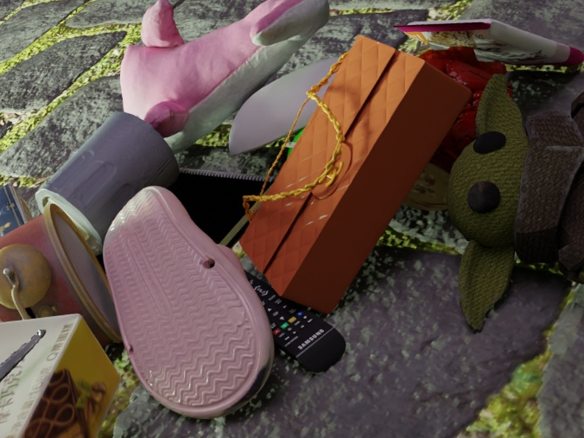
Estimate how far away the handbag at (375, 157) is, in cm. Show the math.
Edges: (420, 58), (275, 290)
Physical size ≈ 19.2 cm
Size in pixels = sqrt((420 - 275)^2 + (290 - 58)^2) = 274 px
Focal length ≈ 790 px
Distance = focal length * physical size / size in pixels = 790 * 19.2 / 274 = 55.4 cm
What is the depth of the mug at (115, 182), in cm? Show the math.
Edges: (42, 213), (138, 117)
Physical size ≈ 12.4 cm
Size in pixels = sqrt((138 - 42)^2 + (213 - 117)^2) = 136 px
Distance = focal length * physical size / size in pixels = 790 * 12.4 / 136 = 72.0 cm
